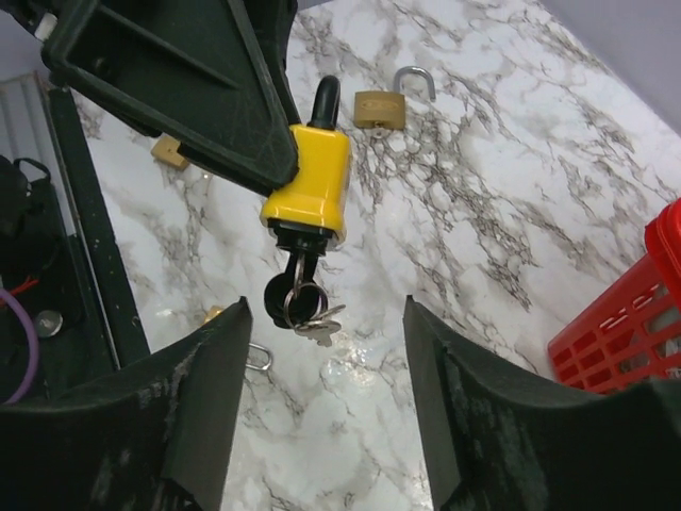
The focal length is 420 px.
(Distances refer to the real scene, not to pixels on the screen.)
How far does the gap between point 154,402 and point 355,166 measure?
0.470 m

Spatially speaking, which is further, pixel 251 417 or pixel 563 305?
pixel 563 305

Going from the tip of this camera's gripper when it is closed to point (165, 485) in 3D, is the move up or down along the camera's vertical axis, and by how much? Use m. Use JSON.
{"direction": "down", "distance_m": 0.025}

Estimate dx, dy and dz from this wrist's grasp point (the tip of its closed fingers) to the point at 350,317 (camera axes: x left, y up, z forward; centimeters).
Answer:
(-1.4, -4.3, 29.3)

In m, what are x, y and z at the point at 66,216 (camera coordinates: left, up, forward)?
(0.328, 0.049, 0.490)

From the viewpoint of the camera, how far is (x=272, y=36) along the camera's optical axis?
0.194 metres

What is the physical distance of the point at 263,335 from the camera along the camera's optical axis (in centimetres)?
43.3

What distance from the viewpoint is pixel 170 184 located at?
1.666ft

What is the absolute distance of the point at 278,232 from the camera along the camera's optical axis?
14.3 cm

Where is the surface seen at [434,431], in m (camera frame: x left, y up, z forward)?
(-0.023, -0.044, 0.106)

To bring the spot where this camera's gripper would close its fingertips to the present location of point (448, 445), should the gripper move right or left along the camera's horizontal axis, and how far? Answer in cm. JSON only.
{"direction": "right", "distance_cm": 2.9}

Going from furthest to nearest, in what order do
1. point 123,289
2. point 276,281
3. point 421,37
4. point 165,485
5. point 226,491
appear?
point 421,37
point 123,289
point 226,491
point 276,281
point 165,485

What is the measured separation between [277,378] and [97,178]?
1.118 ft

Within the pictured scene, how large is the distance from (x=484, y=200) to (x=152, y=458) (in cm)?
48.7

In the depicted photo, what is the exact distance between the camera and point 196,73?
139 mm

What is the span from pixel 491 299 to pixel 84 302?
1.436ft

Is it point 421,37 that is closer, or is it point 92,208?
point 92,208

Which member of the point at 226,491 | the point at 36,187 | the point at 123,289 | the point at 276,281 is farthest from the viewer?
the point at 36,187

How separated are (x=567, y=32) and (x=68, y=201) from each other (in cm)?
73.9

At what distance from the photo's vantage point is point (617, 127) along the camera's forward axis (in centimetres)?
55.4

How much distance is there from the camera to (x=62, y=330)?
0.430m

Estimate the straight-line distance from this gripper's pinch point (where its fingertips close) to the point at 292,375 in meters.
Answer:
0.289

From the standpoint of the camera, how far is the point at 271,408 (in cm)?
40.4

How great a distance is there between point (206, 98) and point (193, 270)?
0.352 m

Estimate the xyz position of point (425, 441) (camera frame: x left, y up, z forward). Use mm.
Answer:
(-23, -52, 118)

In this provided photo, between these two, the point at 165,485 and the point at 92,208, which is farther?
the point at 92,208

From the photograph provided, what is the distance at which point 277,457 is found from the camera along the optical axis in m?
0.387
